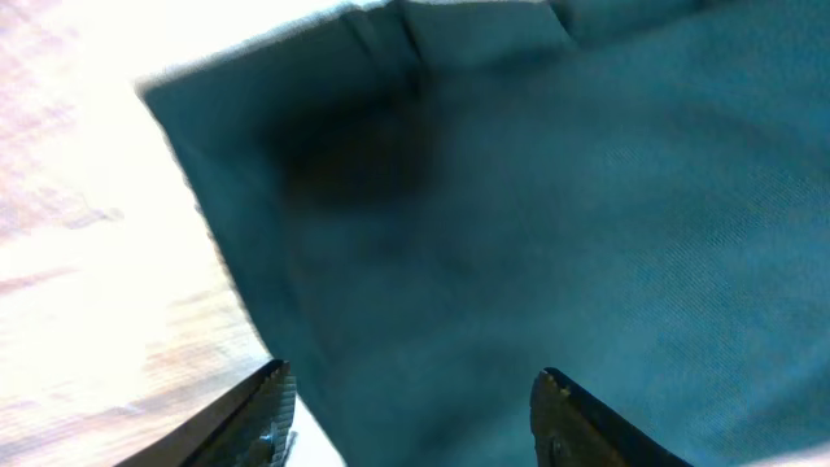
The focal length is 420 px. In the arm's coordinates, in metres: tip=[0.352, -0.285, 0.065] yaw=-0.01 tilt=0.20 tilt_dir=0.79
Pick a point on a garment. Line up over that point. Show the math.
Garment: at (511, 182)
Spot straight below the gripper: (393, 290)
Gap right in the image ~ 0.037 m
Gap up in the image ~ 0.036 m
Image right, in the arm's axes = (cos(yaw), sin(yaw)) = (cos(-0.01), sin(-0.01)) = (1.000, -0.010)
Image up, in the arm's axes = (-sin(yaw), cos(yaw)) = (0.010, 1.000)
Move = gap right * image right + gap up * image up = 0.037 * (1.000, -0.010) + 0.036 * (0.010, 1.000) = (0.037, 0.036) m
Goal = tip + move = (0.352, -0.285) + (0.037, 0.036) = (0.389, -0.249) m
Distance to move = sqrt(0.037**2 + 0.036**2) = 0.052 m
Already lined up (within 0.02 m)? 0.052 >= 0.02, so no
